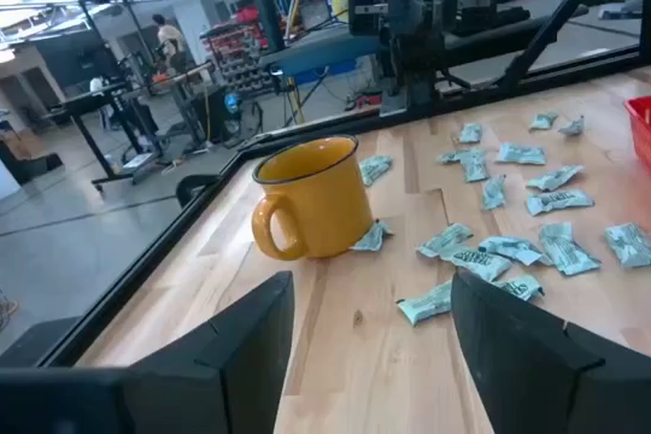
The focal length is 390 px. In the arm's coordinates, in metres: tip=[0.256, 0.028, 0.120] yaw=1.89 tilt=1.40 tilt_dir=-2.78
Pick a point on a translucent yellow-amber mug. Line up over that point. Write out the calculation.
Translucent yellow-amber mug: at (310, 198)
Spot straight below the gripper: below the picture
Offset right in the picture ≈ -0.054 m
Offset up in the picture ≈ 0.209 m
Picture right, in the arm's axes = (cos(yaw), sin(yaw)) = (cos(1.89), sin(1.89)) = (-0.314, 0.949)
Picture up, in the arm's axes = (-sin(yaw), cos(yaw)) = (-0.949, -0.314)
Move = offset right × picture right + offset up × picture up = -0.054 × (-0.314, 0.949) + 0.209 × (-0.949, -0.314) = (-0.181, -0.117) m
Target = tip + move = (0.256, 0.028) + (-0.181, -0.117) = (0.075, -0.089) m
Distance to move = √((-0.181)² + (-0.117)²) = 0.216 m
Lined up already (within 0.02 m)? 0.216 ≥ 0.02, so no
